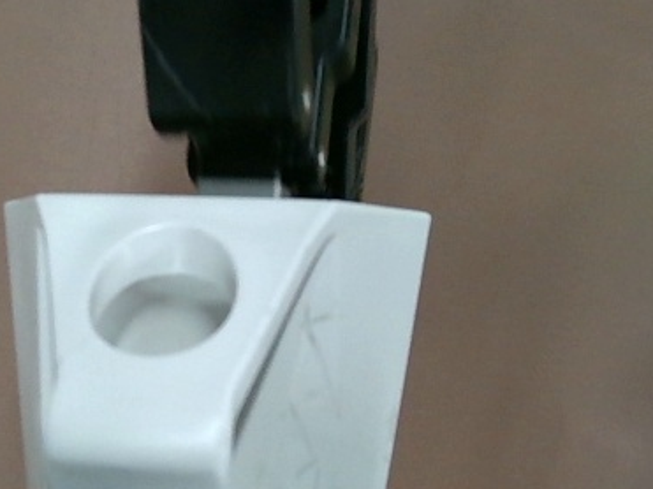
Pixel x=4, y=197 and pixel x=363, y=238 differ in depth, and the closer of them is pixel x=363, y=238.
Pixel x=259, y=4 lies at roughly 12 centimetres from the camera.
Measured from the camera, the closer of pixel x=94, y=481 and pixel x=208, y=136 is pixel x=94, y=481.
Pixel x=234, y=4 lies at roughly 12 centimetres from the camera.
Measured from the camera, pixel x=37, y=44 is 54 centimetres away.
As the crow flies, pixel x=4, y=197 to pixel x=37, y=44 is 13 centimetres.
